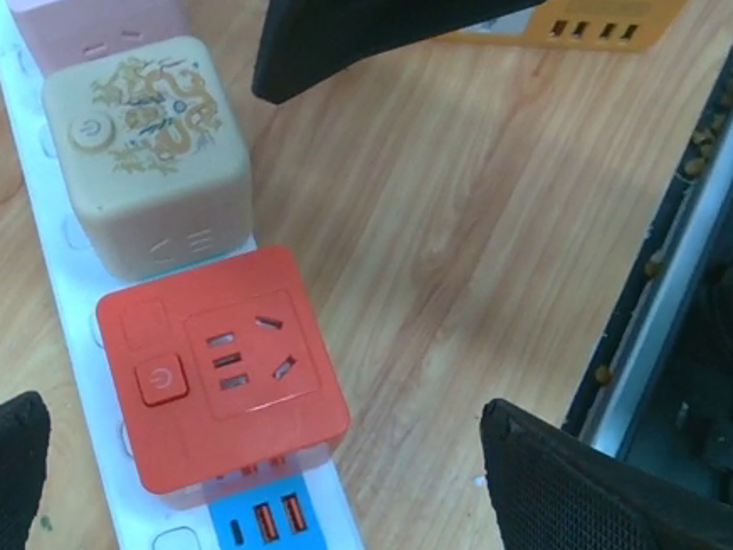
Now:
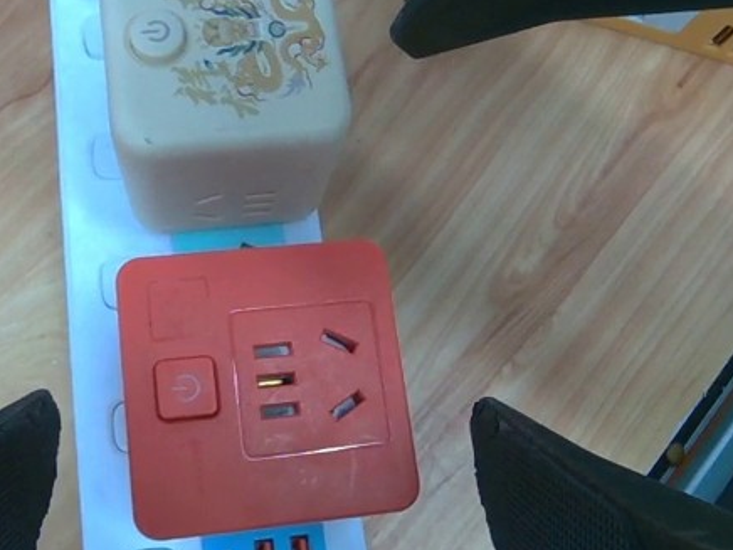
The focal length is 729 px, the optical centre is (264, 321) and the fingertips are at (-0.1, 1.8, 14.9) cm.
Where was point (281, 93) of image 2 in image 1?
[192, 152]
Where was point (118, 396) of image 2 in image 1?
[119, 412]
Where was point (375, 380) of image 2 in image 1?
[302, 345]
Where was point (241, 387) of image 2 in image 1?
[202, 370]
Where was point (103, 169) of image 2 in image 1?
[75, 241]
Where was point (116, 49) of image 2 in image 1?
[64, 147]
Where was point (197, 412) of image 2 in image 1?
[172, 395]
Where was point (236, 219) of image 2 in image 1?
[186, 257]
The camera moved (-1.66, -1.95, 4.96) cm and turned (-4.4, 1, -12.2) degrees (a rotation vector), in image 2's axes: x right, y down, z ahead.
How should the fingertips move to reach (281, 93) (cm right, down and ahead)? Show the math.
In image 1: (192, 152)
Lens distortion: small
With the camera's turn undone = (192, 152) rotated by (4.4, -1, 12.2) degrees = (222, 79)
Disparity in x = 222 − 281 = -59 px
Pixels from centre = 222 − 264 = -42 px
Depth = (focal length × move right − pixels from centre × move ahead) ÷ disparity = (729 × (-1.66) − (-42) × 4.96) ÷ (-59) = (-1210.14 − (-208.32)) ÷ (-59) = -1001.82 ÷ (-59) = 17.0 cm
Right of the camera = (x − centre x) × depth ÷ focal length = (281 − 264) × 17.0 ÷ 729 = 0.4 cm
Down from the camera = (y − centre y) × depth ÷ focal length = (93 − 321) × 17.0 ÷ 729 = -5.3 cm
From the fingertips = (right, down, depth) − fingertips = (0.4, -5.3, 17.0) − (-0.1, 1.8, 14.9) = (0.5, -7.1, 2.1) cm
If I closed now, would that point be between the fingertips? no
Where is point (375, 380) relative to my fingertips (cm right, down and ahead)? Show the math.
In image 1: (302, 345)
Lens distortion: small
With the camera's turn undone = (302, 345) rotated by (4.4, -1, 12.2) degrees = (289, 296)
Disparity in x = 289 − 375 = -86 px
Pixels from centre = 289 − 264 = 25 px
Depth = (focal length × move right − pixels from centre × move ahead) ÷ disparity = (729 × (-1.66) − 25 × 4.96) ÷ (-86) = (-1210.14 − 124) ÷ (-86) = -1334.14 ÷ (-86) = 15.5 cm
Right of the camera = (x − centre x) × depth ÷ focal length = (375 − 264) × 15.5 ÷ 729 = 2.4 cm
Down from the camera = (y − centre y) × depth ÷ focal length = (380 − 321) × 15.5 ÷ 729 = 1.3 cm
From the fingertips = (right, down, depth) − fingertips = (2.4, 1.3, 15.5) − (-0.1, 1.8, 14.9) = (2.5, -0.5, 0.6) cm
If I closed now, would that point be between the fingertips? maybe
